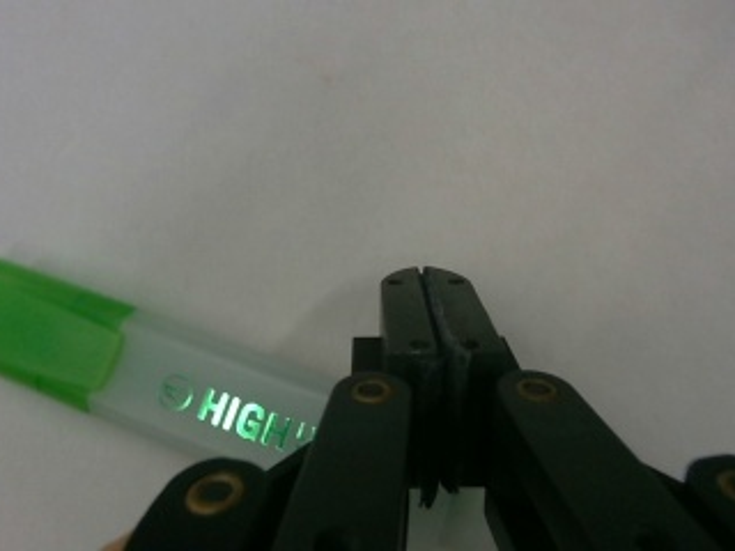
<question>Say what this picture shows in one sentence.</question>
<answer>A closed black gripper is over a plain pale surface, with a pen-shaped object that has a green end and a whitish barrel lying partly beneath it.</answer>
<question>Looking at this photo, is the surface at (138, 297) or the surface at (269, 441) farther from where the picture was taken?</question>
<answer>the surface at (138, 297)</answer>
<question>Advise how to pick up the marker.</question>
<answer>Open the jaws and grip across its barrel.</answer>
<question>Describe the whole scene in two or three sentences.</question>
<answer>A black gripper with its jaws closed reaches in from the bottom of the view. A marker with a translucent green cap and a whitish barrel with shiny green lettering lies at the left, running partly behind the gripper. The surface around them is plain and pale grey or white.</answer>
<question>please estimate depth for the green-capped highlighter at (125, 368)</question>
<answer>12.9 centimetres</answer>
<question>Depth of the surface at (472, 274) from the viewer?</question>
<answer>13.2 centimetres</answer>
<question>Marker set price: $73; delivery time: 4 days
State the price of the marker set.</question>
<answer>The marker set costs $73.</answer>
